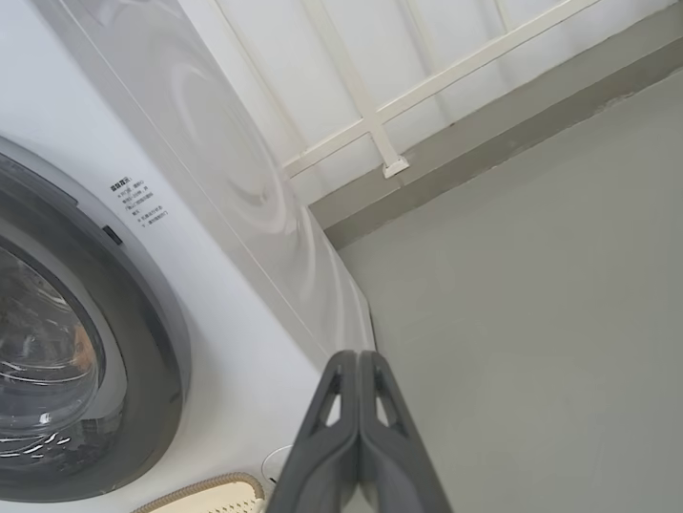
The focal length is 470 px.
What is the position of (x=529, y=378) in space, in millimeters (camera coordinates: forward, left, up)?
(611, -251, -163)

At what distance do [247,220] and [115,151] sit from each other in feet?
0.527

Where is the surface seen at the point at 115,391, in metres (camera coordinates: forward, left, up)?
(0.469, 0.231, -0.138)

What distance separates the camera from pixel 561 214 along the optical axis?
884mm

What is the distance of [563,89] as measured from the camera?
3.780ft

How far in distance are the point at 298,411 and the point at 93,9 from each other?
44.2 centimetres

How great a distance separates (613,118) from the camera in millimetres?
1081

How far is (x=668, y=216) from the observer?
72.5 centimetres

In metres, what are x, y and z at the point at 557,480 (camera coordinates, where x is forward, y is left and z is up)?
(0.484, -0.232, -0.240)

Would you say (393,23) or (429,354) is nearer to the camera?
(429,354)

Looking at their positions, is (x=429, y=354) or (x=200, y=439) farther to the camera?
(x=429, y=354)

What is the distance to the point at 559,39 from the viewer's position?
1.186 metres

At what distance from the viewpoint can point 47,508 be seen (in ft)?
1.964

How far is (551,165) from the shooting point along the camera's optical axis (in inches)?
41.53

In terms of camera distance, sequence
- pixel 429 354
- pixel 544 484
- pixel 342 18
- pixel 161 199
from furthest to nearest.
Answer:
1. pixel 342 18
2. pixel 429 354
3. pixel 544 484
4. pixel 161 199

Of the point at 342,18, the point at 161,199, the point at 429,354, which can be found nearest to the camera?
the point at 161,199

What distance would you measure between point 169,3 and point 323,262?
398mm

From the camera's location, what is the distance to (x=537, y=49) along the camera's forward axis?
119.6cm

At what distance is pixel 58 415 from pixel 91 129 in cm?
34.5

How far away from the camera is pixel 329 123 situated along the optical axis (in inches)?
45.80

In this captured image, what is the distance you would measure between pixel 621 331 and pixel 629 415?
5.23 inches

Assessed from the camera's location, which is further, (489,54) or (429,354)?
(489,54)

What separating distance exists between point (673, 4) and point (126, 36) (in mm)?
1295
